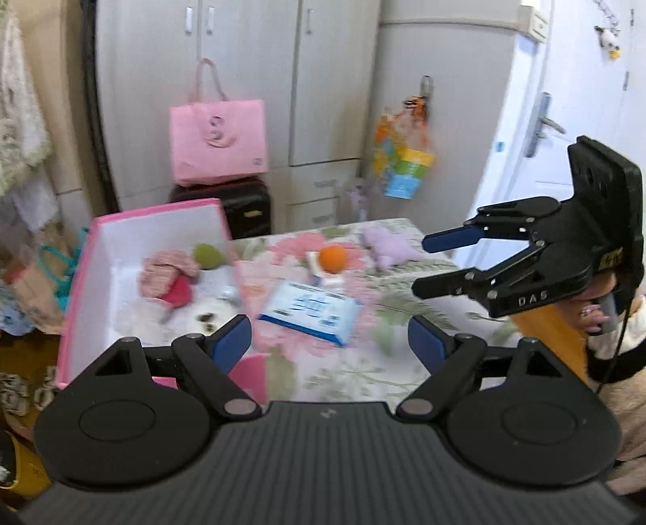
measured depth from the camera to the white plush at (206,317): 30.1 cm.
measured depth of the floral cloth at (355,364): 36.1 cm.
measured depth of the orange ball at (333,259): 45.2 cm.
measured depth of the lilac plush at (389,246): 51.4 cm.
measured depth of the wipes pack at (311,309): 40.2 cm.
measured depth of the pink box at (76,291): 25.6 cm.
